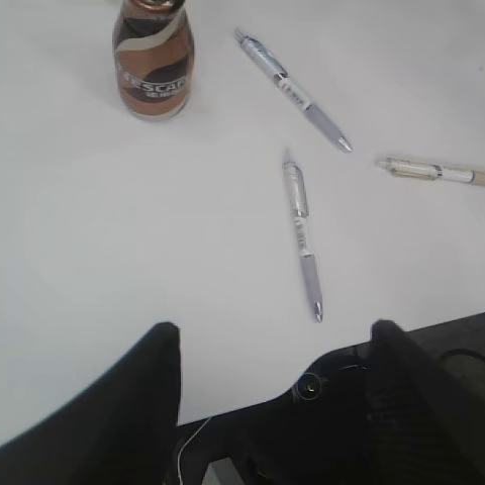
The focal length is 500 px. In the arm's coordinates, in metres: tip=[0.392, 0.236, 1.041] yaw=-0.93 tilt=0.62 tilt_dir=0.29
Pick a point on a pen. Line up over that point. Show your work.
Pen: at (251, 45)
Spot straight below the gripper: (186, 338)
Gap right in the image ≈ 0.047 m
Gap up in the image ≈ 0.256 m
Image right, in the arm's axes = (cos(yaw), sin(yaw)) = (cos(-0.93), sin(-0.93)) = (0.598, -0.802)
Image up, in the arm's axes = (-sin(yaw), cos(yaw)) = (0.802, 0.598)
Move = gap right × image right + gap up × image up = 0.047 × (0.598, -0.802) + 0.256 × (0.802, 0.598) = (0.233, 0.115) m
Target = tip + move = (0.392, 0.236) + (0.233, 0.115) = (0.625, 0.351) m
Length of the move = √(0.233² + 0.115²) = 0.260 m
Lined up before moving (within 0.02 m)? 0.260 ≥ 0.02, so no
